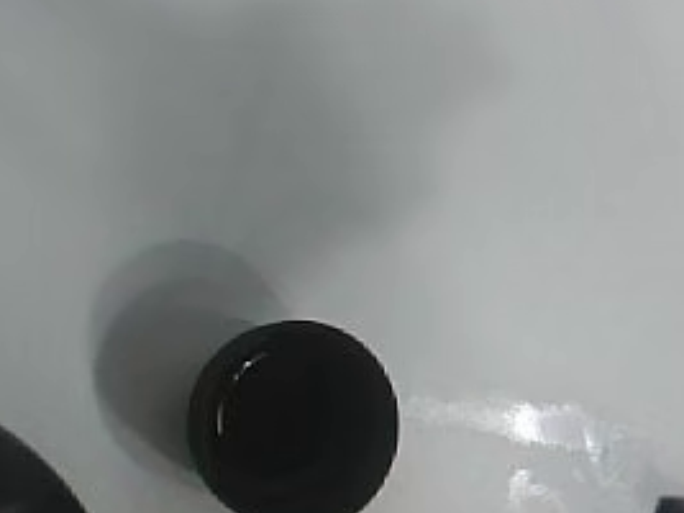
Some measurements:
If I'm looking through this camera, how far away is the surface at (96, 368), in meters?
0.311 meters.

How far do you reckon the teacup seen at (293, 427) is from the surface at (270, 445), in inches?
0.3 inches.

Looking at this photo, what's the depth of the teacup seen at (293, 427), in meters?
0.305 meters.

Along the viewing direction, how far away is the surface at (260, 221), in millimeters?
330 millimeters.

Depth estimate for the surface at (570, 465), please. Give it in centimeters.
35.7 centimeters.

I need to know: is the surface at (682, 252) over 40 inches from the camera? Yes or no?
No.

